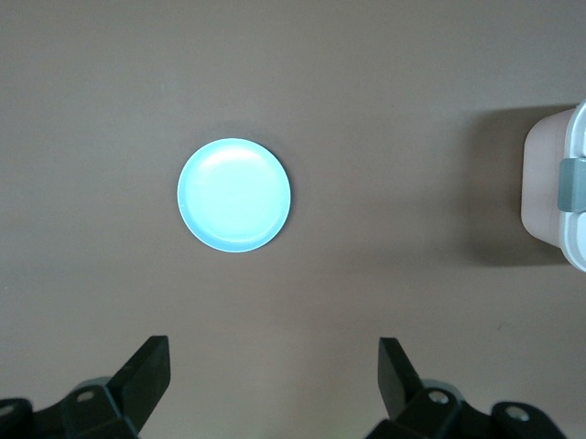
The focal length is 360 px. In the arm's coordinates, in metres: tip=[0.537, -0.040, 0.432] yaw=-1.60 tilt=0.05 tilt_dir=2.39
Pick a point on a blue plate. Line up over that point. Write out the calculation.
Blue plate: pixel (233, 187)
Going straight down, the gripper lands at: (298, 227)
Gap right in the image ≈ -0.108 m
Gap up in the image ≈ 0.068 m
Image right, in the arm's axes = (cos(yaw), sin(yaw)) = (cos(-1.60), sin(-1.60)) = (-0.029, -1.000)
Image up, in the arm's axes = (-sin(yaw), cos(yaw)) = (1.000, -0.029)
Move = gap right · image right + gap up · image up = -0.108 · (-0.029, -1.000) + 0.068 · (1.000, -0.029) = (0.071, 0.106) m
New position = tip + move = (0.537, -0.040) + (0.071, 0.106) = (0.608, 0.066) m
Length of the move = √(0.071² + 0.106²) = 0.128 m
Lined up to begin with (within 0.02 m)? 0.128 ≥ 0.02, so no
